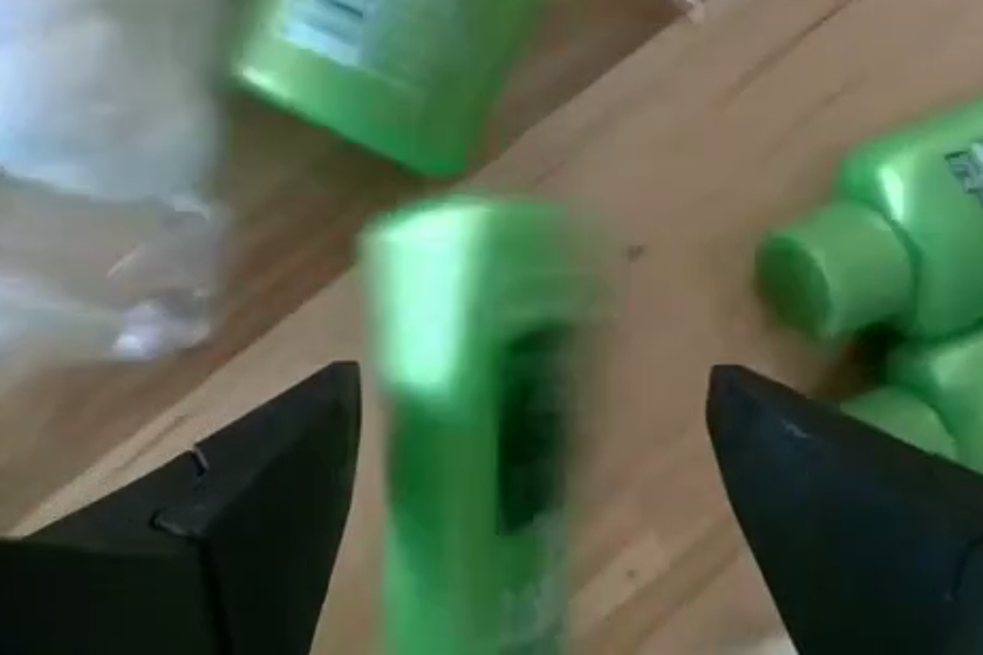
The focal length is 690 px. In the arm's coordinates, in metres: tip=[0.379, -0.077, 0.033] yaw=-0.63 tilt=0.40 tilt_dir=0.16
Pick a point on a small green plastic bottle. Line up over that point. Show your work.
Small green plastic bottle: at (476, 419)
Spot straight below the gripper: (533, 397)
Gap right in the picture ≈ -0.012 m
Gap up in the picture ≈ 0.000 m
Picture right, in the arm's axes = (cos(yaw), sin(yaw)) = (cos(-0.63), sin(-0.63)) = (0.808, -0.589)
Picture up, in the arm's axes = (-sin(yaw), cos(yaw)) = (0.589, 0.808)
Move = gap right * picture right + gap up * picture up = -0.012 * (0.808, -0.589) + 0.000 * (0.589, 0.808) = (-0.010, 0.007) m
Target = tip + move = (0.379, -0.077) + (-0.010, 0.007) = (0.369, -0.070) m
Length of the move = sqrt((-0.010)^2 + 0.007^2) = 0.012 m
Lined up before the move (within 0.02 m)? 0.012 < 0.02, so yes
